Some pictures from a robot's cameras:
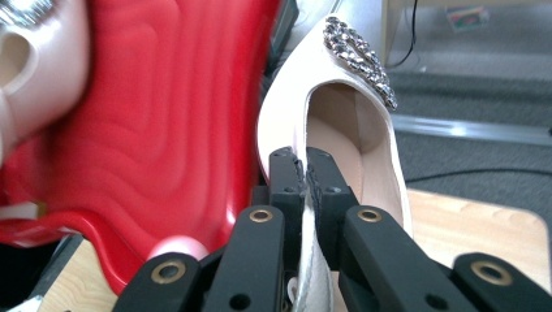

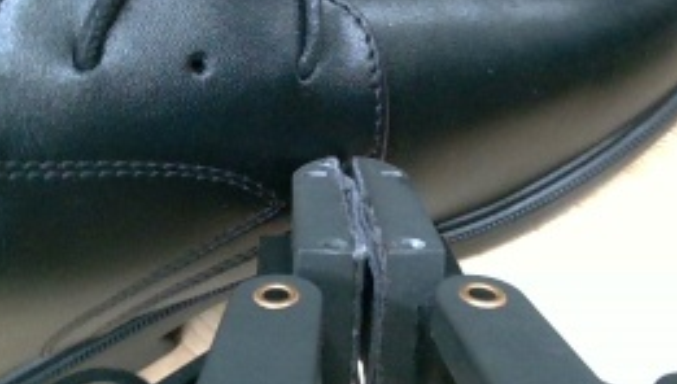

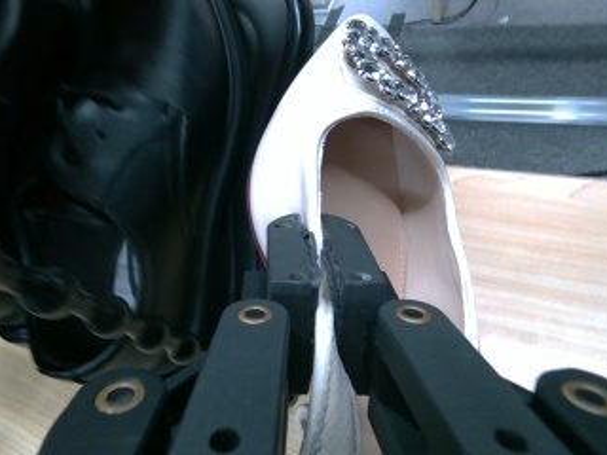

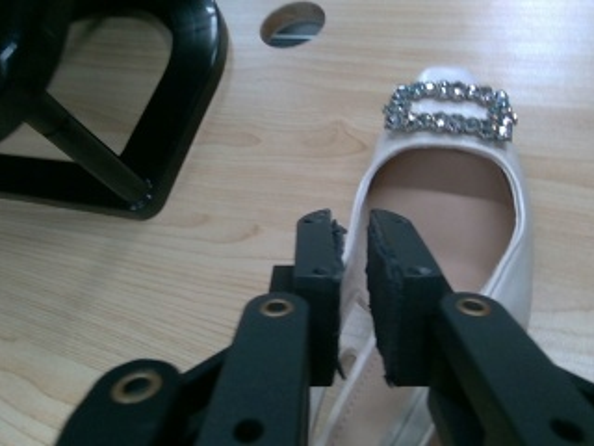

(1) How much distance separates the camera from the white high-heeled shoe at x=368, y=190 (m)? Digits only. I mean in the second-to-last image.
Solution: 0.17
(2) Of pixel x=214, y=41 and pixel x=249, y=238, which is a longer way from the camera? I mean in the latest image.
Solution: pixel x=214, y=41
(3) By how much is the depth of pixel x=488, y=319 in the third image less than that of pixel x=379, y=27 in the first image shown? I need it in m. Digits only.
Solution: 1.39
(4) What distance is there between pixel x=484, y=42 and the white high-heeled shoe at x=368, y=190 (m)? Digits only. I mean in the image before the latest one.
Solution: 1.41
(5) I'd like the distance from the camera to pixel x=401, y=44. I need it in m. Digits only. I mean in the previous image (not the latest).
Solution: 1.43
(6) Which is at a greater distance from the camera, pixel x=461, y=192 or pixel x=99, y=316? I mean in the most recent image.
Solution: pixel x=99, y=316
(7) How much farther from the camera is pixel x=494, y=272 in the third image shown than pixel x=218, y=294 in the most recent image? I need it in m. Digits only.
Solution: 0.14
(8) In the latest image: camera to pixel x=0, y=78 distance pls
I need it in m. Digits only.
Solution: 0.16
